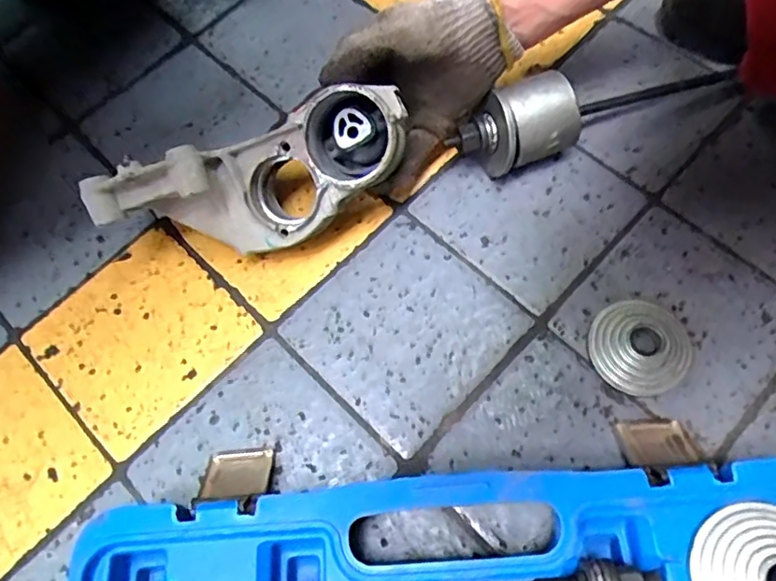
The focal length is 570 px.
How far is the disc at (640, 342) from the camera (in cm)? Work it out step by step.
Opposite edges: (587, 348), (693, 348)
Physical size ≈ 8.0 cm
Size in pixels = 693 - 587 = 106 px
Distance from the camera = focal length · physical size / size in pixels = 570 · 8.0 / 106 = 43.0 cm
